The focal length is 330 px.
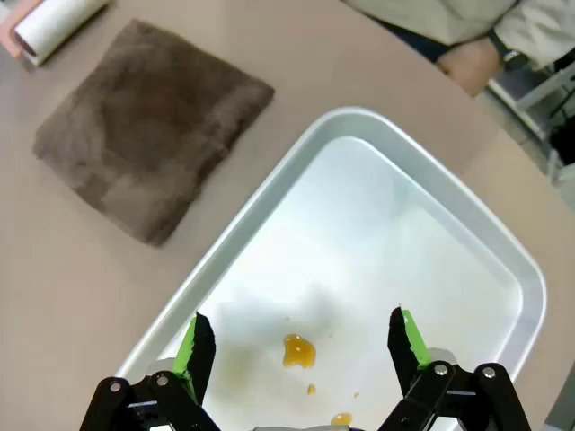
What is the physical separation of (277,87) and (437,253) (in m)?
0.20

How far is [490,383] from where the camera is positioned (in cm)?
7.4

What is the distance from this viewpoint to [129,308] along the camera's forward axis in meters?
0.24

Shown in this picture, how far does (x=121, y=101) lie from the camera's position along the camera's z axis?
26.4 cm

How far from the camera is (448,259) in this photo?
0.24 m

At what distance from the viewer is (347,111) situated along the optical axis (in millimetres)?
250

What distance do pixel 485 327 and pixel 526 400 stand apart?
0.351 feet

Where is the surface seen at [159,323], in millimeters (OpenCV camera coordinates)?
(-90, 72, 224)

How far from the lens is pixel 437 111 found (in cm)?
26.5

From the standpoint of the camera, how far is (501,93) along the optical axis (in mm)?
1030

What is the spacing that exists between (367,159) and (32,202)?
31.5 centimetres

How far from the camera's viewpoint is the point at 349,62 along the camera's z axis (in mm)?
273

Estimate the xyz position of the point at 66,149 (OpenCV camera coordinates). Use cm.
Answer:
(-20.7, -7.4, 26.4)

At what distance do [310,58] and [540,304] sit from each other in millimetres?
319

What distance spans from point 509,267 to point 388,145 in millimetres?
156

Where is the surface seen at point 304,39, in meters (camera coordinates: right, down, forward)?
(0.022, -0.176, 0.277)

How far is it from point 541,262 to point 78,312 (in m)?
0.42

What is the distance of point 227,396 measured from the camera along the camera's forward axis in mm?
230
